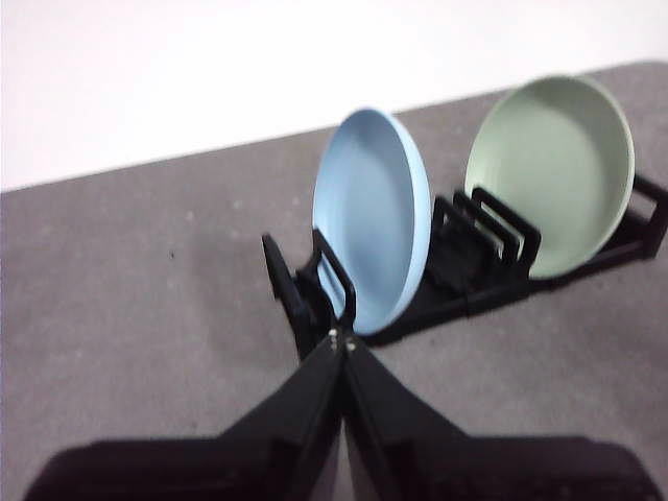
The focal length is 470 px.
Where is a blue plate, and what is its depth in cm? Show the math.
Position in the image: (372, 204)
Opposite edges: (372, 109), (372, 332)
Size in pixels = 332 - 109 = 223 px
Real size: about 19.0 cm
Distance = focal length * real size / size in pixels = 470 * 19.0 / 223 = 40.0 cm
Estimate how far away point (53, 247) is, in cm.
59.3
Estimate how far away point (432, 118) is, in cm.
82.9
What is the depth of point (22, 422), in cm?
40.1
